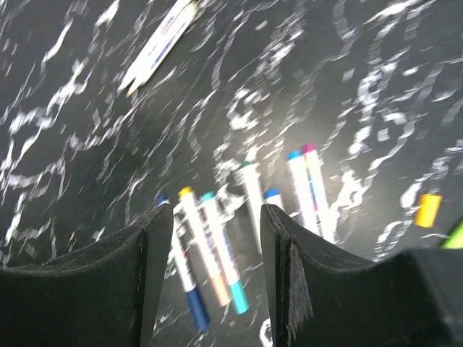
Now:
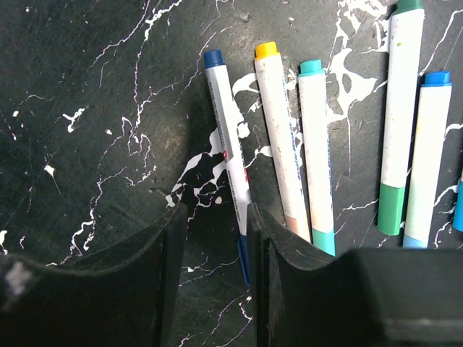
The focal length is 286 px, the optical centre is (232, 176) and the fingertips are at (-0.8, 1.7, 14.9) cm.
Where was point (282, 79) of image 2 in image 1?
[193, 205]
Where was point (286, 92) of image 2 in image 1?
[197, 210]
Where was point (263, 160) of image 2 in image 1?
[193, 246]
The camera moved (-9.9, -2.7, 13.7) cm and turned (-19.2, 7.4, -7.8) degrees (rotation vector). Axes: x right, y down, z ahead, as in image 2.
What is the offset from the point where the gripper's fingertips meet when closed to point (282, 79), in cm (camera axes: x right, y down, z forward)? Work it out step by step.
Match in image 1: (193, 205)
Lens distortion: small
Without the rotation = (193, 205) rotated by (19.2, -7.4, 7.8) degrees = (156, 99)
Disparity in x = 156 - 282 = -126 px
Pixels from centre = 156 - 232 = -76 px
Depth = (focal length × move right - pixels from centre × move ahead) / disparity = (286 × (-9.9) - (-76) × 13.7) / (-126) = (-2831.4 - (-1041.2)) / (-126) = -1790.2 / (-126) = 14.2 cm
Right of the camera = (x - centre x) × depth / focal length = (282 - 232) × 14.2 / 286 = 2.5 cm
Down from the camera = (y - centre y) × depth / focal length = (79 - 176) × 14.2 / 286 = -4.8 cm
From the fingertips = (right, down, depth) - fingertips = (2.5, -4.8, 14.2) - (-0.8, 1.7, 14.9) = (3.3, -6.5, -0.7) cm
Between the fingers? no
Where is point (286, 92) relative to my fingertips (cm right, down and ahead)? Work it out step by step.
Match in image 1: (197, 210)
Lens distortion: small
Without the rotation = (197, 210) rotated by (19.2, -7.4, 7.8) degrees = (160, 105)
Disparity in x = 160 - 286 = -126 px
Pixels from centre = 160 - 232 = -72 px
Depth = (focal length × move right - pixels from centre × move ahead) / disparity = (286 × (-9.9) - (-72) × 13.7) / (-126) = (-2831.4 - (-986.4)) / (-126) = -1845 / (-126) = 14.6 cm
Right of the camera = (x - centre x) × depth / focal length = (286 - 232) × 14.6 / 286 = 2.8 cm
Down from the camera = (y - centre y) × depth / focal length = (92 - 176) × 14.6 / 286 = -4.3 cm
From the fingertips = (right, down, depth) - fingertips = (2.8, -4.3, 14.6) - (-0.8, 1.7, 14.9) = (3.6, -6.0, -0.3) cm
Between the fingers? no
